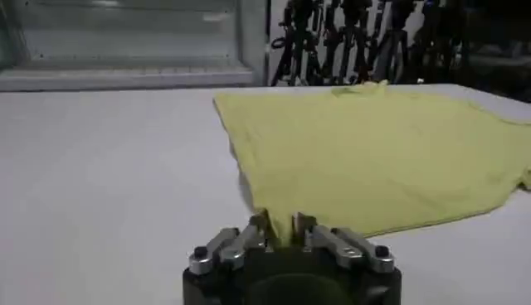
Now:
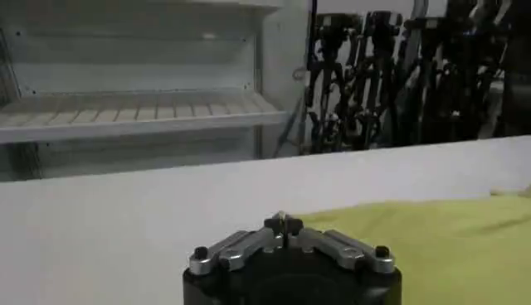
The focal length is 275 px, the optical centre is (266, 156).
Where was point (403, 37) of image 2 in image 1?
[379, 10]
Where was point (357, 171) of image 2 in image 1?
[275, 96]
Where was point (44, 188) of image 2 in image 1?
[44, 97]
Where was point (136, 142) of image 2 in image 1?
hidden
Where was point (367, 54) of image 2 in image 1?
[336, 23]
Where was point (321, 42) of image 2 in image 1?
[292, 12]
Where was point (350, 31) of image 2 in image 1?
[315, 0]
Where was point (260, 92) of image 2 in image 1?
[239, 60]
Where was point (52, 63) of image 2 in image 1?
[58, 30]
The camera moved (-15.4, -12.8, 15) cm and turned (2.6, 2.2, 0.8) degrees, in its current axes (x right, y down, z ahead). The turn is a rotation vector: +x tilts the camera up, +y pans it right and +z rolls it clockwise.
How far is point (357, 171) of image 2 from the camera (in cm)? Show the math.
Same point in image 1: (275, 96)
Lens distortion: small
Without the rotation = (275, 96) rotated by (-2.6, -2.2, -0.8) degrees = (264, 109)
Disparity in x = 264 - 357 = -93 px
Pixels from centre = 264 - 266 = -2 px
Depth = (focal length · move right - pixels from centre · move ahead) / disparity = (275 · (-15.4) - (-2) · 15) / (-93) = (-4235 - (-30)) / (-93) = -4205 / (-93) = 45.2 cm
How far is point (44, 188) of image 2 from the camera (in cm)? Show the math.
Same point in image 1: (44, 97)
Lens distortion: small
Without the rotation = (44, 97) rotated by (-2.6, -2.2, -0.8) degrees = (27, 111)
Disparity in y = 111 - 188 = -77 px
Pixels from centre = 111 - 156 = -45 px
Depth = (focal length · move down - pixels from centre · move ahead) / disparity = (275 · (-12.8) - (-45) · 15) / (-77) = (-3520 - (-675)) / (-77) = -2845 / (-77) = 36.9 cm
